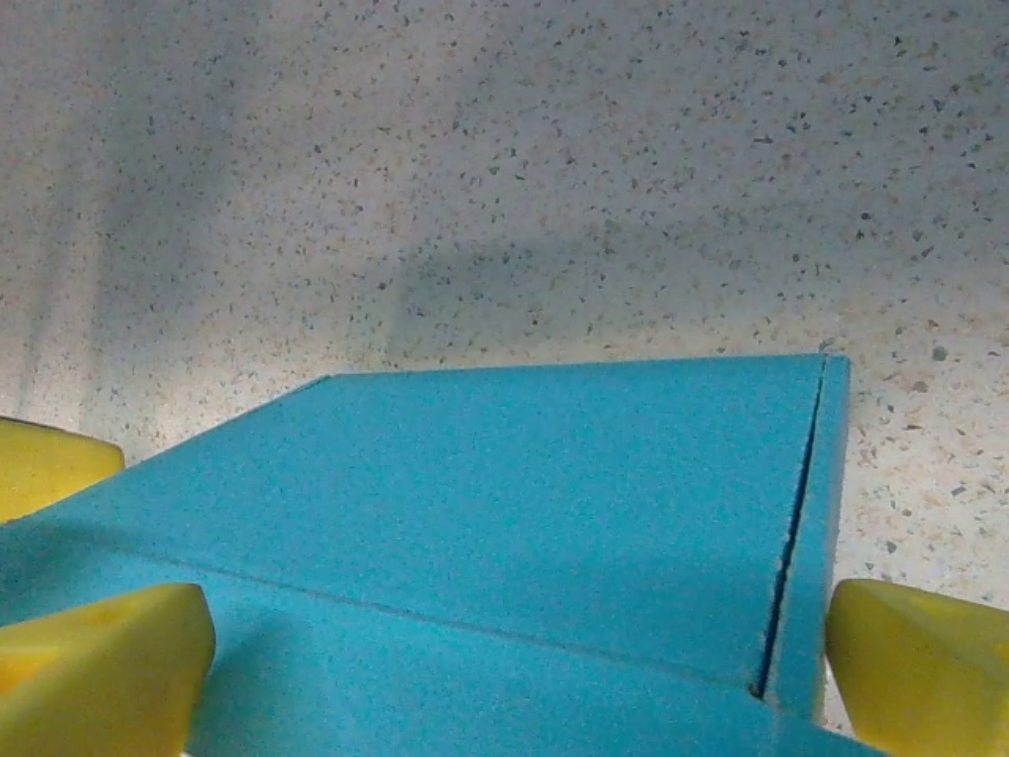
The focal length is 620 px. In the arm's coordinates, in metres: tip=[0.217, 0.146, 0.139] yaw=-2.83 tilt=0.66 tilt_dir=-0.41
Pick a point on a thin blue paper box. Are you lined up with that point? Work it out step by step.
Thin blue paper box: at (562, 559)
Where the gripper would land if lowered straight down: (515, 614)
Offset right in the picture ~ 0.004 m
Offset up in the picture ~ 0.006 m
Picture right, in the arm's axes = (cos(yaw), sin(yaw)) = (cos(-2.83), sin(-2.83)) = (-0.952, -0.307)
Picture up, in the arm's axes = (-sin(yaw), cos(yaw)) = (0.307, -0.952)
Move = offset right * picture right + offset up * picture up = 0.004 * (-0.952, -0.307) + 0.006 * (0.307, -0.952) = (-0.002, -0.007) m
New position = tip + move = (0.217, 0.146) + (-0.002, -0.007) = (0.215, 0.139) m
Length of the move = sqrt((-0.002)**2 + (-0.007)**2) = 0.007 m
Lined up (within 0.02 m)? 0.007 < 0.02, so yes
